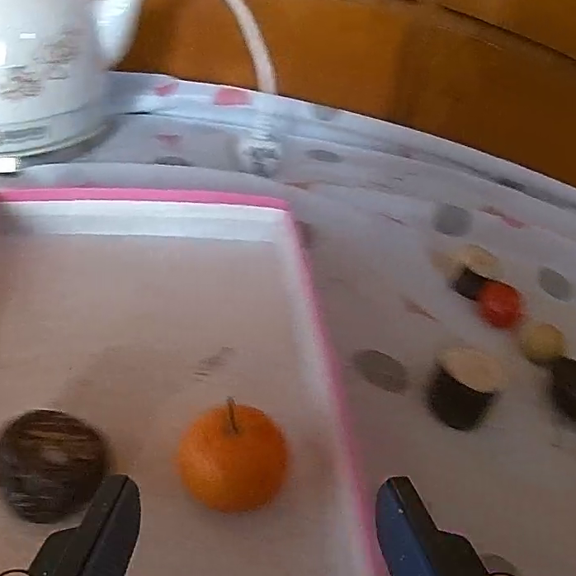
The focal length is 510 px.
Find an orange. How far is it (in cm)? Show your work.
Location: (232, 457)
Edges: (193, 420), (273, 500)
Size in the image = √((273 - 193)² + (500 - 420)²) = 113 px
Physical size ≈ 3.9 cm
Depth = focal length × physical size / size in the image = 510 × 3.9 / 113 = 17.6 cm
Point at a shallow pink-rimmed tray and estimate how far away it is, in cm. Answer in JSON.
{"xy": [233, 326], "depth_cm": 25.4}
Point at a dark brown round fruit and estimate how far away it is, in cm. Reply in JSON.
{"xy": [50, 465], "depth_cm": 16.0}
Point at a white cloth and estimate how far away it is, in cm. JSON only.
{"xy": [550, 238], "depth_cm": 36.6}
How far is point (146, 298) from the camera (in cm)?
26.1
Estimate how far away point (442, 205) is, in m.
0.366
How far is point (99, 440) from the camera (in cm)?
17.4
